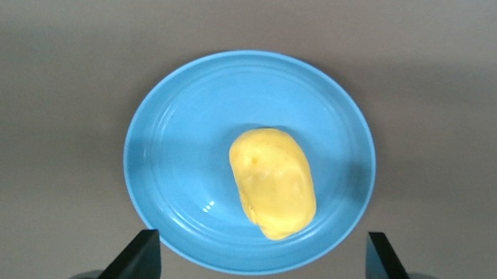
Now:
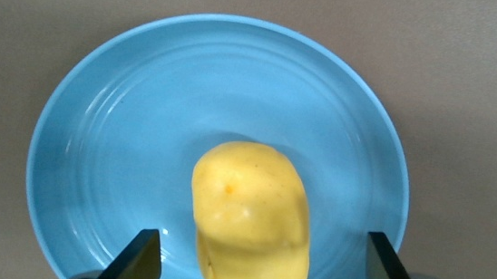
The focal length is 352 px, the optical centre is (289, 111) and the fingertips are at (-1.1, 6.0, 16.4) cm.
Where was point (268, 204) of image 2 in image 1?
[280, 166]
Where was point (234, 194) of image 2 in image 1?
[258, 163]
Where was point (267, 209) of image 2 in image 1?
[280, 169]
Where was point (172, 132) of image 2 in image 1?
[210, 130]
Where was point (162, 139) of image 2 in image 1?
[204, 135]
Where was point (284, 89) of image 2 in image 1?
[278, 88]
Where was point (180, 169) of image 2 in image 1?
[220, 153]
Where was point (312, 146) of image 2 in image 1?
[305, 122]
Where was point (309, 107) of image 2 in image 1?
[298, 97]
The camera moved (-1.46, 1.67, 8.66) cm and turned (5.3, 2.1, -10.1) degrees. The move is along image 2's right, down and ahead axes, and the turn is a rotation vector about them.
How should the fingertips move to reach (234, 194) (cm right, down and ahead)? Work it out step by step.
Match in image 1: (258, 163)
Lens distortion: small
With the camera's turn undone = (258, 163) rotated by (-5.3, -2.1, 10.1) degrees = (233, 189)
Parallax in y = 189 - 194 = -5 px, too small to triangulate
Depth ≈ 16.2 cm
Right of the camera = (x - centre x) × depth / focal length = (234 - 289) × 16.2 / 352 = -2.5 cm
Down from the camera = (y - centre y) × depth / focal length = (194 - 111) × 16.2 / 352 = 3.8 cm
From the fingertips = (right, down, depth) - fingertips = (-2.5, 3.8, 16.2) - (-1.1, 6.0, 16.4) = (-1.4, -2.2, -0.2) cm
Would the fingertips close on that exact spot? no
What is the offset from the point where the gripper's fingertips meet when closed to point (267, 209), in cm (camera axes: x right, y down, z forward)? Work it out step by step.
Match in image 1: (280, 169)
Lens distortion: small
With the camera's turn undone = (280, 169) rotated by (-5.3, -2.1, 10.1) degrees = (254, 199)
Parallax in x = 254 - 267 = -13 px
Pixels from centre = 254 - 289 = -35 px
Depth = (focal length × move right - pixels from centre × move ahead) / parallax = (352 × (-1.46) - (-35) × 8.66) / (-13) = (-513.92 - (-303.1)) / (-13) = -210.82 / (-13) = 16.2 cm
Right of the camera = (x - centre x) × depth / focal length = (267 - 289) × 16.2 / 352 = -1.0 cm
Down from the camera = (y - centre y) × depth / focal length = (209 - 111) × 16.2 / 352 = 4.5 cm
From the fingertips = (right, down, depth) - fingertips = (-1.0, 4.5, 16.2) - (-1.1, 6.0, 16.4) = (0.1, -1.5, -0.2) cm
Would the fingertips close on that exact spot? maybe
